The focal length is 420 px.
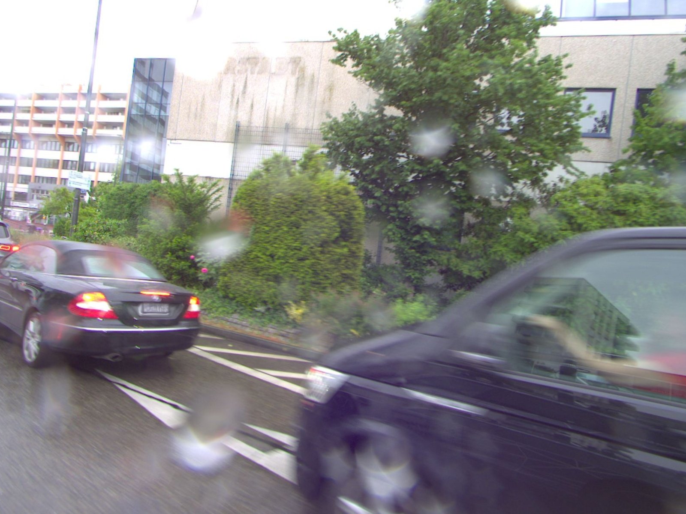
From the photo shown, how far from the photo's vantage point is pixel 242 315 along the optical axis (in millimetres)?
8745

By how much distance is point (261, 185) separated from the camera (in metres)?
8.86

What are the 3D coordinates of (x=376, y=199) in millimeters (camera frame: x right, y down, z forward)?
(1107, -1852, 14307)

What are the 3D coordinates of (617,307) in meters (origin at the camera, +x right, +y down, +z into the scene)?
(1.08, 0.19, 1.71)

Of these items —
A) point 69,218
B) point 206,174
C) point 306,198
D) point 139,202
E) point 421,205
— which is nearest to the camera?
point 306,198

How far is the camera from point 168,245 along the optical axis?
34.4 feet

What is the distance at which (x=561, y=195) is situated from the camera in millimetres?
14245

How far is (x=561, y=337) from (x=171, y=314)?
4317 millimetres

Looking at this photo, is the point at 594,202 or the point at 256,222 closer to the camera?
the point at 256,222

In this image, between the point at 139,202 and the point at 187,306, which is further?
the point at 139,202

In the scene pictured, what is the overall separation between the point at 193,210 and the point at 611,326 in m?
11.2

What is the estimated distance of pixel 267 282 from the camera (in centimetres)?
857

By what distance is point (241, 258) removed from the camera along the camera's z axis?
8.83 metres

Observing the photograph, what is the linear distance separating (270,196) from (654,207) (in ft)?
31.0

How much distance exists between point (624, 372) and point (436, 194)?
10.5m

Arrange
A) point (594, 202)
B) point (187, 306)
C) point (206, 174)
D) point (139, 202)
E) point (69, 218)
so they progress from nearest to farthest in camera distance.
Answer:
1. point (187, 306)
2. point (594, 202)
3. point (139, 202)
4. point (206, 174)
5. point (69, 218)

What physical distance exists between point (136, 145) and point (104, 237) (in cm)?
2435

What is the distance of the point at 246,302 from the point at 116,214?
15.0 metres

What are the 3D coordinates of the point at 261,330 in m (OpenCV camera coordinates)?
(-1.61, 1.38, 8.19)

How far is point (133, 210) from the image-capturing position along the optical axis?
770 inches

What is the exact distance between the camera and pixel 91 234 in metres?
13.0

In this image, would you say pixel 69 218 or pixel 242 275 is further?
pixel 69 218

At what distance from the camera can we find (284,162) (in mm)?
8733
